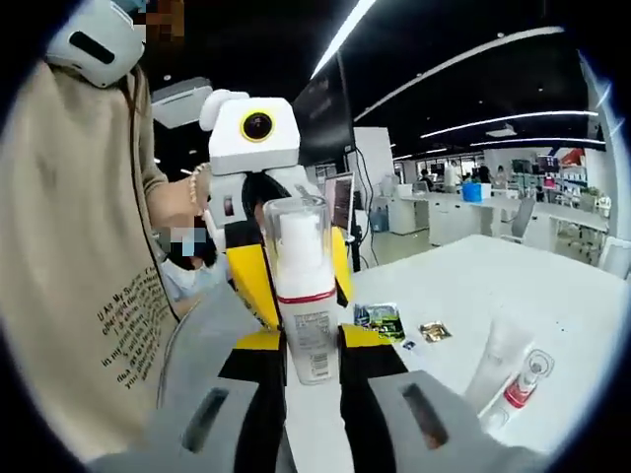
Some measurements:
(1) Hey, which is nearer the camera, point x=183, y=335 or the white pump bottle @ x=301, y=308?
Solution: The white pump bottle @ x=301, y=308
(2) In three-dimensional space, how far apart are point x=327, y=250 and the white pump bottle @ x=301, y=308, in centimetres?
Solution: 2.8 centimetres
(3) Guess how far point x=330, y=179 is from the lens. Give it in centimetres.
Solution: 90.4 centimetres
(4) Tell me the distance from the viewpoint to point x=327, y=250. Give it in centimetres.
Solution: 8.6 centimetres
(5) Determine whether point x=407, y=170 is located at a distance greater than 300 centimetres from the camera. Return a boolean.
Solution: True
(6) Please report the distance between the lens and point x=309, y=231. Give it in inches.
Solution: 3.1 inches
